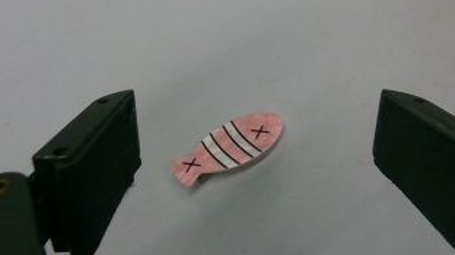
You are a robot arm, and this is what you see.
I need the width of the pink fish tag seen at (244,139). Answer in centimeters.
About 2.1 cm.
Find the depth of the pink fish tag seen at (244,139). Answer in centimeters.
About 15.6 cm.
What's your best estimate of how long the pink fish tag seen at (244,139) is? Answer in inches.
About 2.3 in.
